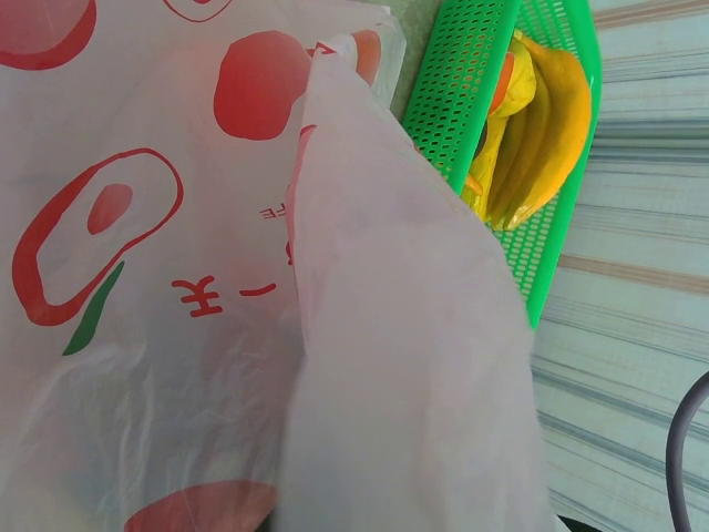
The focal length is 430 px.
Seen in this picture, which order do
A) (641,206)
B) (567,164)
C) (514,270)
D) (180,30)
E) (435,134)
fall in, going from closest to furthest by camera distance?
1. (180,30)
2. (435,134)
3. (567,164)
4. (514,270)
5. (641,206)

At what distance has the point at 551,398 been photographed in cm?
78.3

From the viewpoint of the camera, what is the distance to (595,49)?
0.46 metres

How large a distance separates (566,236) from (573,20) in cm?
50.8

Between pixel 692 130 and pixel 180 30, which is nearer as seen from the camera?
pixel 180 30

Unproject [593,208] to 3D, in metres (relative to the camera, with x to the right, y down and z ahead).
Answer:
(0.473, -0.106, 0.833)

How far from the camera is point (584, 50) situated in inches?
18.08

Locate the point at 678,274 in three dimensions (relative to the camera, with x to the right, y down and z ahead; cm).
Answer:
(55.7, 1.9, 72.4)

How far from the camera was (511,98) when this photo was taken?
42.1 centimetres

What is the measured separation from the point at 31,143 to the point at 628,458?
862 mm

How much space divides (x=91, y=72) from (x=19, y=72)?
0.097 ft

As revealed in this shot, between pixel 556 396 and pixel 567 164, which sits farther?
pixel 556 396

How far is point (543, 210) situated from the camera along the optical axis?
49.8 centimetres

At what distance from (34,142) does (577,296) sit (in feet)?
2.77

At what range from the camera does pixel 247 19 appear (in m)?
0.25

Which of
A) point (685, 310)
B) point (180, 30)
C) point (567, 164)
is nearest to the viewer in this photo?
point (180, 30)

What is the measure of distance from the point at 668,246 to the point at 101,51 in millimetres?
865

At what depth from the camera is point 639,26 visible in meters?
0.59

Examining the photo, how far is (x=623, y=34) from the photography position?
0.61 m

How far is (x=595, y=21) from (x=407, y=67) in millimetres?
413

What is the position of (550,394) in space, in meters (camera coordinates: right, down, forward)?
(0.367, 0.240, 0.787)

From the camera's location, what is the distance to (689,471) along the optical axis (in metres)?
0.65
